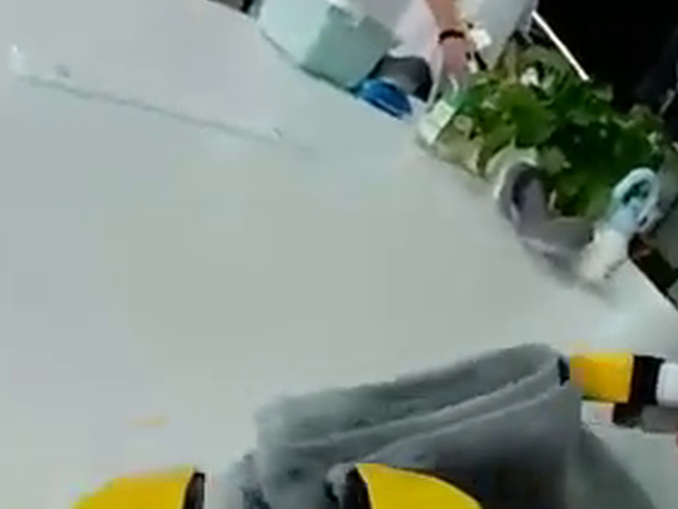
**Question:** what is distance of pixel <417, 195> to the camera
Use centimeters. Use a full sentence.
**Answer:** In this image, the depth of pixel <417, 195> is roughly 55.1 centimeters.

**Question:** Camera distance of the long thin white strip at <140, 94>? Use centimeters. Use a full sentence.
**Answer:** The long thin white strip at <140, 94> lies at roughly 35.3 centimeters from the camera.

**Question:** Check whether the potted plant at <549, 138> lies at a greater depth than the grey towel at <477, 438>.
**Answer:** Yes.

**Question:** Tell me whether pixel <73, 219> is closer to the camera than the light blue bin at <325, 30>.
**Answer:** Yes.

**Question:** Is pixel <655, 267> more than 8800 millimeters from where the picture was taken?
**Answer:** No.

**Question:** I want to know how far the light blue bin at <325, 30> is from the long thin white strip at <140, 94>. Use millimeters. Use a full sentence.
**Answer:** Measured in 3D, the distance from the light blue bin at <325, 30> to the long thin white strip at <140, 94> is 467 millimeters.

